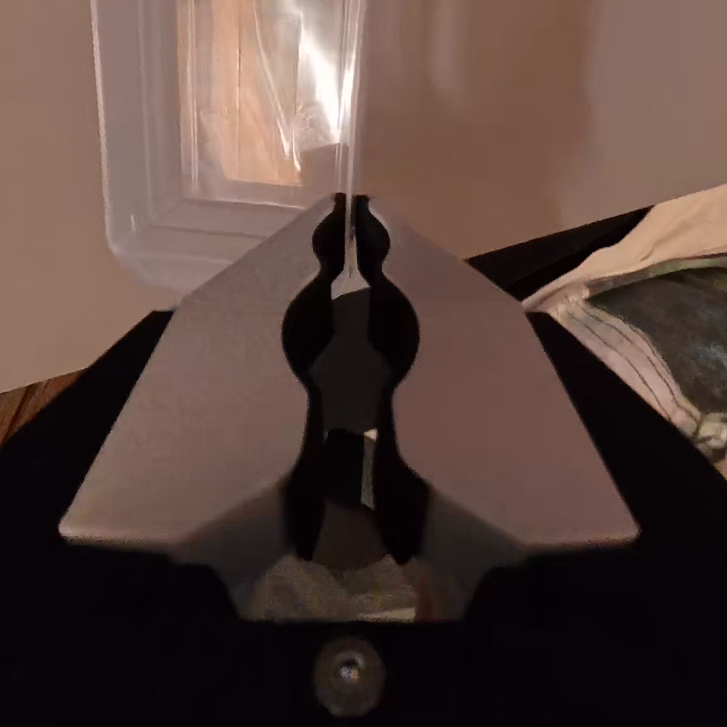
nearest to cam (the spot at pixel (x=168, y=215)|the spot at pixel (x=702, y=152))	The spot at pixel (x=168, y=215)
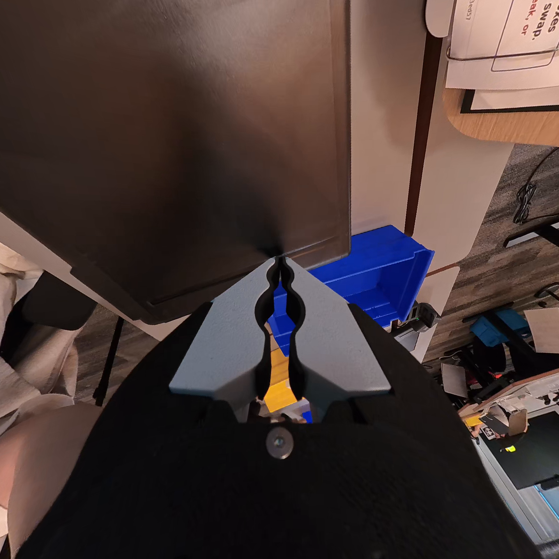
nearest to cam (the spot at pixel (x=532, y=400)|the spot at pixel (x=337, y=4))	The spot at pixel (x=337, y=4)
